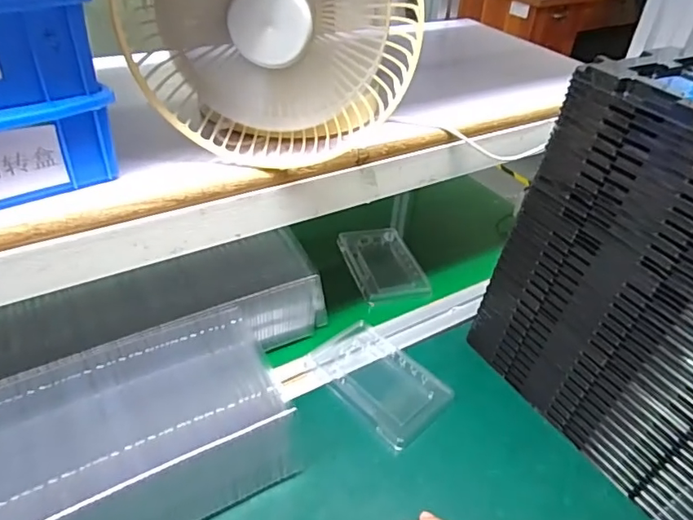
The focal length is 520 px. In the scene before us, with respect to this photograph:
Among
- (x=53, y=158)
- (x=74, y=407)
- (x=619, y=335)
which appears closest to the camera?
(x=53, y=158)

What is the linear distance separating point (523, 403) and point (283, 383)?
0.786ft

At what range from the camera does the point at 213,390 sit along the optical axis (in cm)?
42.3

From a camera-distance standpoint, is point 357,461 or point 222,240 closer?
point 222,240

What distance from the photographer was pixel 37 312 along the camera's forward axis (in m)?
0.448

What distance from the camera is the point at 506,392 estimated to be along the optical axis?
532mm

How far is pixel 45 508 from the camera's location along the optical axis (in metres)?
0.318

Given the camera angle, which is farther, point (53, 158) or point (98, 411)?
point (98, 411)

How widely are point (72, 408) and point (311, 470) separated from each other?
0.638 feet

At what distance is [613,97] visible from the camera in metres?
0.379

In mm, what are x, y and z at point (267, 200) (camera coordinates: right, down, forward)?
(-62, -46, 409)

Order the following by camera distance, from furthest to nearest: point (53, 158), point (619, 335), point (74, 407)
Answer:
point (619, 335), point (74, 407), point (53, 158)

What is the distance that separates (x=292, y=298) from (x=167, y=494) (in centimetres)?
21.3

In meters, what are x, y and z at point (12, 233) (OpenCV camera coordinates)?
(-0.200, -0.016, 0.313)

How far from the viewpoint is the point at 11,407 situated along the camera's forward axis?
1.222 ft

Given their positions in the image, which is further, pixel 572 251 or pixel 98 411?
pixel 572 251

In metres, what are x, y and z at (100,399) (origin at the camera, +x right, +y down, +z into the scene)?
(-0.183, 0.104, 0.390)

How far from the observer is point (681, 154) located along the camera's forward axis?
34.9 cm

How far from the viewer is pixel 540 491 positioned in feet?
1.487

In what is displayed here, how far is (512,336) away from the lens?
1.718ft

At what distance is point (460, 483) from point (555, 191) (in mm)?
264

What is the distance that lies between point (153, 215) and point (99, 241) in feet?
0.127

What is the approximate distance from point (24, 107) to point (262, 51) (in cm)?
14.6
